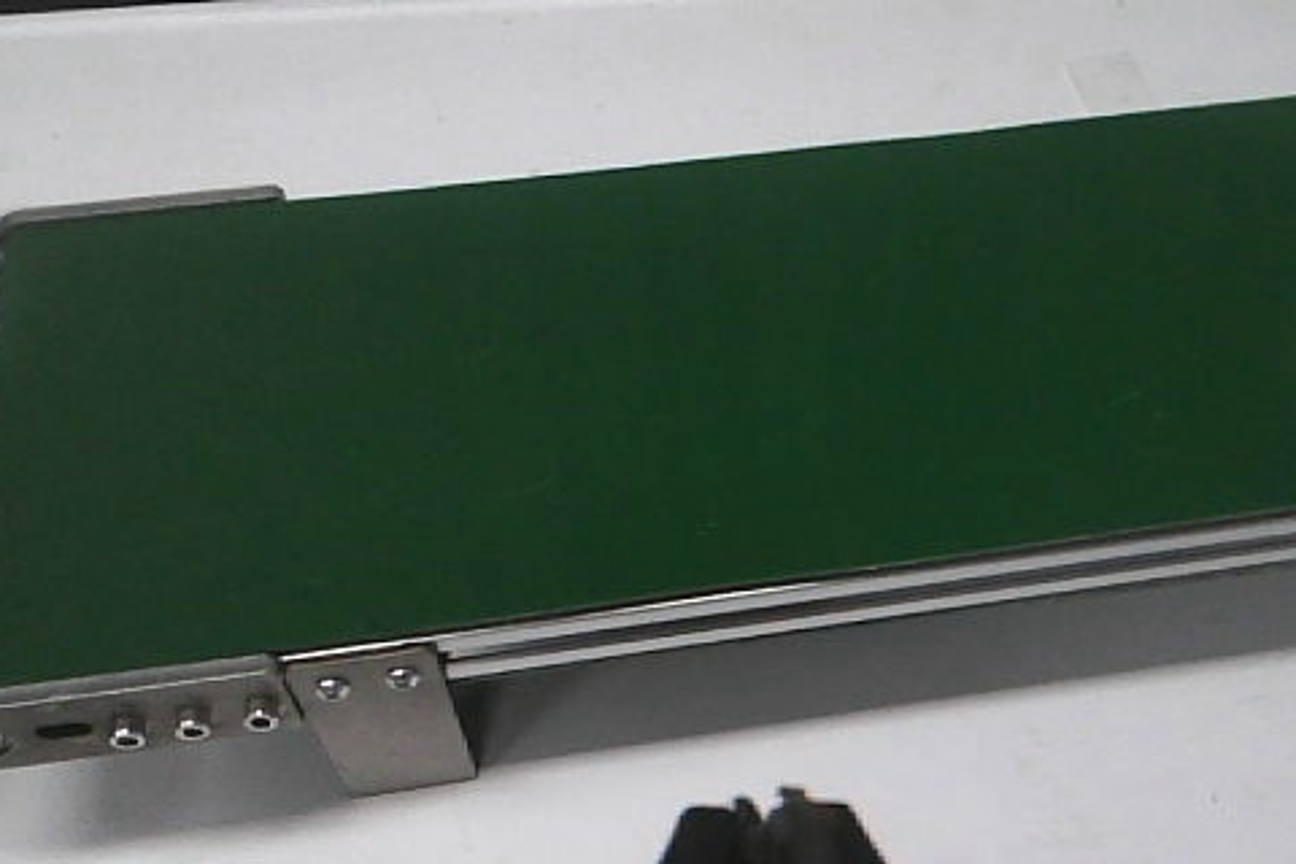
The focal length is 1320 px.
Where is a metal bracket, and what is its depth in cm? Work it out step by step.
Location: (379, 708)
Endpoints: (312, 728), (451, 704)
Size in the image = √((451 - 312)² + (728 - 704)²) = 141 px
Actual size ≈ 3.3 cm
Depth = focal length · actual size / size in the image = 1320 · 3.3 / 141 = 30.9 cm
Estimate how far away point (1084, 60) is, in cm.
54.0
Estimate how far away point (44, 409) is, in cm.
33.5
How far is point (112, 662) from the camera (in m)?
0.29
